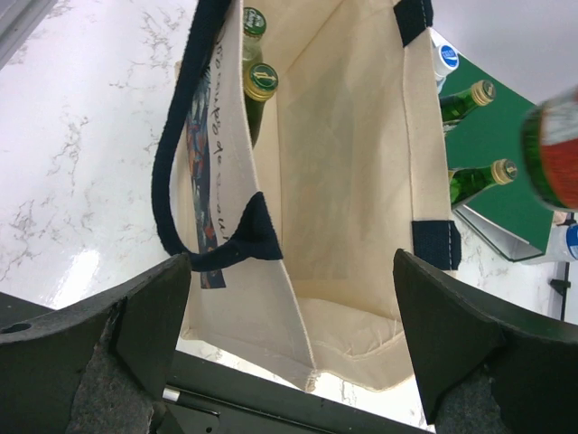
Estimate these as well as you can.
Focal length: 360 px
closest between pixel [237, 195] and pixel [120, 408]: pixel [120, 408]
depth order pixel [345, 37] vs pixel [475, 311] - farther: pixel [345, 37]
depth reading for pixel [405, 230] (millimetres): 275
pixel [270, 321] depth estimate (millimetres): 207
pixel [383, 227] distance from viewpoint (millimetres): 293
